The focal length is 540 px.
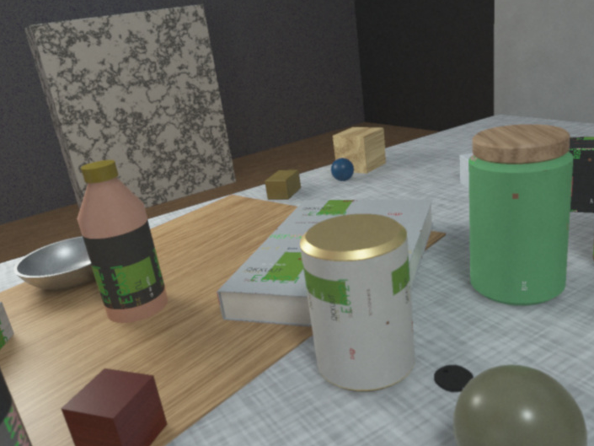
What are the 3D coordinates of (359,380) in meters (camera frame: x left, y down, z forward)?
(-0.043, 0.110, 0.371)

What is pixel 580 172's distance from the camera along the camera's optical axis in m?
0.598

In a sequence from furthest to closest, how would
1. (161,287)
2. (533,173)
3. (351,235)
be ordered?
(161,287) > (533,173) > (351,235)

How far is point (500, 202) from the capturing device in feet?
1.385

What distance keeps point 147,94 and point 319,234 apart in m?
2.659

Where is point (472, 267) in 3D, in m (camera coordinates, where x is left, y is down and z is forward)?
(-0.156, 0.040, 0.476)

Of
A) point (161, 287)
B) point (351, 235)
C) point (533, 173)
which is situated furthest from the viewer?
point (161, 287)

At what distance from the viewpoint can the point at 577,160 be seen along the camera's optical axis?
23.43 inches

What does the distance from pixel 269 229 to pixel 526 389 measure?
45.7 cm

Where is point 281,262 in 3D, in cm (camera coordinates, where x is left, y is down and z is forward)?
(1.5, 3.9, 52.1)

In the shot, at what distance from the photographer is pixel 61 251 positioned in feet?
2.158

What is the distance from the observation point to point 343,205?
649mm

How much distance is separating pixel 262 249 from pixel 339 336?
0.209m

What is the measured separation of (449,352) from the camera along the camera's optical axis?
40.7 centimetres

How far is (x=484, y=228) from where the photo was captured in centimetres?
44.1

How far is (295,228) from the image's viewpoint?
0.601 metres

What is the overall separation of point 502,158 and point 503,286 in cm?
11.0

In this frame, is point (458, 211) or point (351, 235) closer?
point (351, 235)

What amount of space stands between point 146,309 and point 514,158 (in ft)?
1.159

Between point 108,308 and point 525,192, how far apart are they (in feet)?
1.265

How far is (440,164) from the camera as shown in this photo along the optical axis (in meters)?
0.861

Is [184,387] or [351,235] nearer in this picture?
[351,235]

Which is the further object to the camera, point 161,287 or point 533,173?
point 161,287
